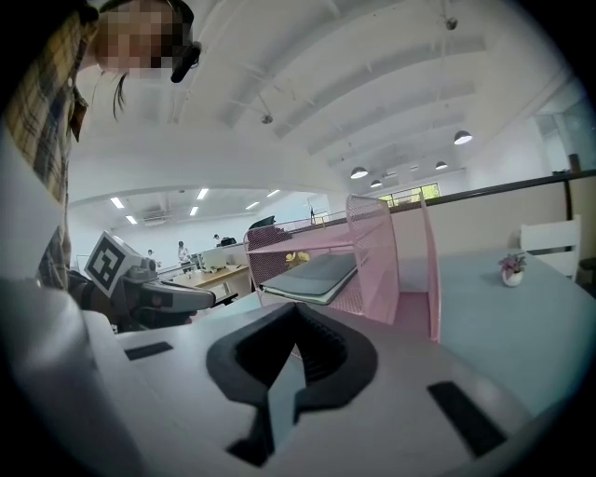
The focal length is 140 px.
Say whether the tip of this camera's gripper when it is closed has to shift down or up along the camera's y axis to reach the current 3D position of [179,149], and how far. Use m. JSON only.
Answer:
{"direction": "up", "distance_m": 1.535}

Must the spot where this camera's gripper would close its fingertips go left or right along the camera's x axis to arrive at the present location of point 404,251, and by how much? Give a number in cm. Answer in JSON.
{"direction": "right", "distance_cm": 50.2}

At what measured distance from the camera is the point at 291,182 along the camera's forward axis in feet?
12.22

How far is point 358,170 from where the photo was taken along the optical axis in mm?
3451

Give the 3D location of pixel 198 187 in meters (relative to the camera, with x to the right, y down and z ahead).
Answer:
(-1.841, -0.861, 2.232)

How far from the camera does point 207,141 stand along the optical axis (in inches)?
83.98

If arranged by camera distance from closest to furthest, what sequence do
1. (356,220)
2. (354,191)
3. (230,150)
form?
1. (356,220)
2. (230,150)
3. (354,191)

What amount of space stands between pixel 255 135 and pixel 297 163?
141.6 cm

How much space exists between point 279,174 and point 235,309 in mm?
3474

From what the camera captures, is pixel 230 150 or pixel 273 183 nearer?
pixel 230 150

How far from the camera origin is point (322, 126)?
119.68 inches

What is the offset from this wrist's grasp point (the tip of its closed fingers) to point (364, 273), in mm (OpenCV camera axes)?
(76, -12, 29)

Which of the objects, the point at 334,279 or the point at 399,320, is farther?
the point at 399,320

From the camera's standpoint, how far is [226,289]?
2.15 metres

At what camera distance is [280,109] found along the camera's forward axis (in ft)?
7.96

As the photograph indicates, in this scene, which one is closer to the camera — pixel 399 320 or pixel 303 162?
pixel 399 320

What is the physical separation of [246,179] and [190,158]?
119.3cm

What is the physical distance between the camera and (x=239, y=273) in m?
1.34

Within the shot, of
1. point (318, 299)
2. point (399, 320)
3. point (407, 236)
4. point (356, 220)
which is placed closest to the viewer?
point (356, 220)

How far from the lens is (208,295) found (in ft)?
0.55

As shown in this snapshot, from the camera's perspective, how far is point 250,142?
2759 mm

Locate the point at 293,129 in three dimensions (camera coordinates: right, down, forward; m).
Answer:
(-0.099, -2.575, 2.979)

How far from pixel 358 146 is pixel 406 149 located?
5.472 ft

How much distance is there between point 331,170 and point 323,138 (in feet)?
5.09

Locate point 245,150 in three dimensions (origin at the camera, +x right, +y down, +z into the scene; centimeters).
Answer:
(-115.2, -183.7, 272.2)

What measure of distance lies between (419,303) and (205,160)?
320.4 centimetres

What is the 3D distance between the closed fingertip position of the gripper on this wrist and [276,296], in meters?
0.12
